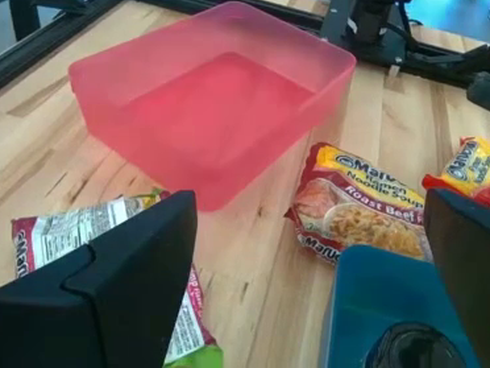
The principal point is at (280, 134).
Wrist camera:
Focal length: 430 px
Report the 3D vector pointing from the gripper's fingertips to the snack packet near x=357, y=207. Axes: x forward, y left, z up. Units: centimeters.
[23.0, -5.2, -3.9]
